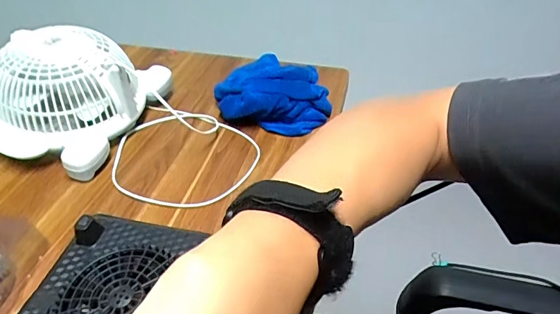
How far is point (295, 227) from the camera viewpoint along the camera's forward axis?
0.643 feet

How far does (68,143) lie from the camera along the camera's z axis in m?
0.604

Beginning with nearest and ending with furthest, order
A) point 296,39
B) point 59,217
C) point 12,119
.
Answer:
point 59,217, point 12,119, point 296,39

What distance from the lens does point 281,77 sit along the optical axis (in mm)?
663

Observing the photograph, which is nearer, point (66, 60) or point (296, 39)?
point (66, 60)

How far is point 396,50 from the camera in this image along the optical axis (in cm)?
63.5

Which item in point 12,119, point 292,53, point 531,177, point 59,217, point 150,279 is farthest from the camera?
point 292,53

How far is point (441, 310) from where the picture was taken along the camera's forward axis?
1.908ft

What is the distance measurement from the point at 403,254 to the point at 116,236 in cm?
42.2

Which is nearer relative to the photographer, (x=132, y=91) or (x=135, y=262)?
(x=135, y=262)

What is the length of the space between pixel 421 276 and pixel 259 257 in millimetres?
501

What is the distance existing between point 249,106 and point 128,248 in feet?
1.009

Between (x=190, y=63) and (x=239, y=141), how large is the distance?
0.338 meters

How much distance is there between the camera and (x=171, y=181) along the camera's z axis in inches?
23.75

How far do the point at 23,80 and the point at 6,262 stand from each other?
257mm

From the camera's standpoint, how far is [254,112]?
675 mm

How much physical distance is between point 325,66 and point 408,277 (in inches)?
16.54

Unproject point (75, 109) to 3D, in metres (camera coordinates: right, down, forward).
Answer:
(-0.298, -0.069, 0.603)

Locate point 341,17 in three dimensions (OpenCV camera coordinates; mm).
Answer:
(85, -194, 578)

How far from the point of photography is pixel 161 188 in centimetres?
58.6

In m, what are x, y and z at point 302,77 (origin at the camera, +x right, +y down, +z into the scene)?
(0.037, -0.133, 0.687)

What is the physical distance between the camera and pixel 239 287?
160 millimetres

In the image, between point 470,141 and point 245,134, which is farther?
point 245,134
